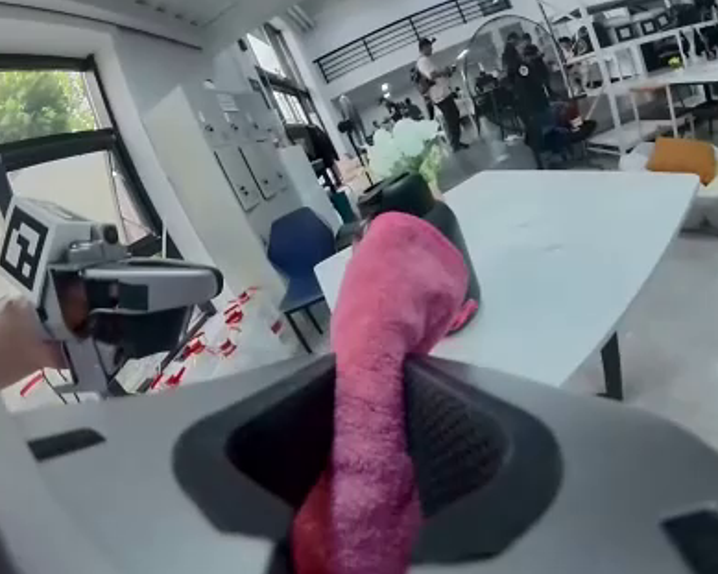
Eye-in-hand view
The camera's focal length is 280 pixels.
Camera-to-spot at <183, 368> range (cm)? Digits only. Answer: 127.5
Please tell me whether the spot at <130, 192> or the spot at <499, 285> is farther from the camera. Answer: spot at <130, 192>
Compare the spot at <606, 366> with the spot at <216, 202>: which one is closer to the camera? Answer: spot at <606, 366>
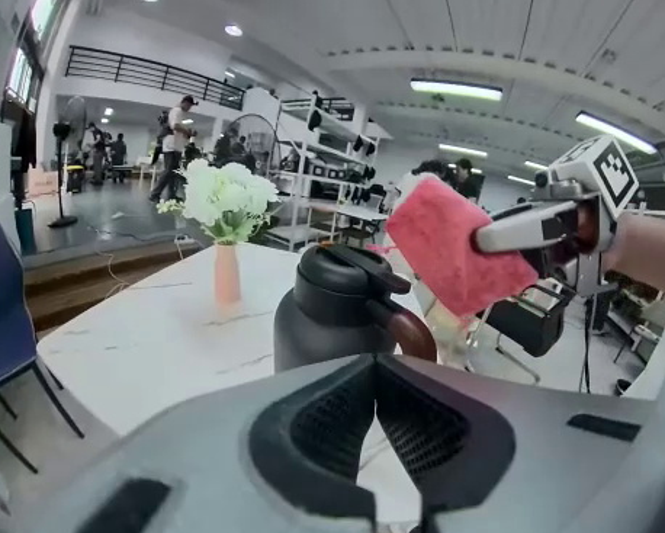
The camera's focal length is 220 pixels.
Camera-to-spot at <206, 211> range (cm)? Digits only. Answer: 31.6
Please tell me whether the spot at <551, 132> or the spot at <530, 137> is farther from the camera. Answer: spot at <530, 137>
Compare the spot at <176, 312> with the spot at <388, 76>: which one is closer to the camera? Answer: spot at <176, 312>
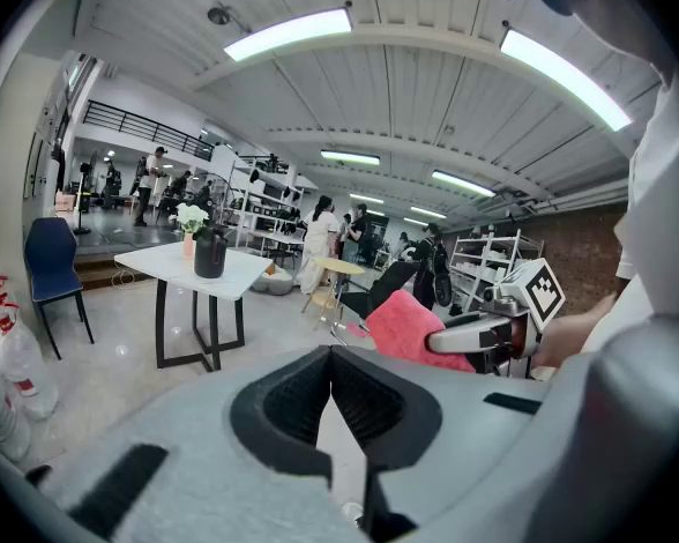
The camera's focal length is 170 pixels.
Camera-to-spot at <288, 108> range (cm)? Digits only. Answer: 212.4
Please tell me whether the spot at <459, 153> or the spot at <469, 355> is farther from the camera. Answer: spot at <459, 153>
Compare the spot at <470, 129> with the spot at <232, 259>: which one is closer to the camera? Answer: spot at <232, 259>
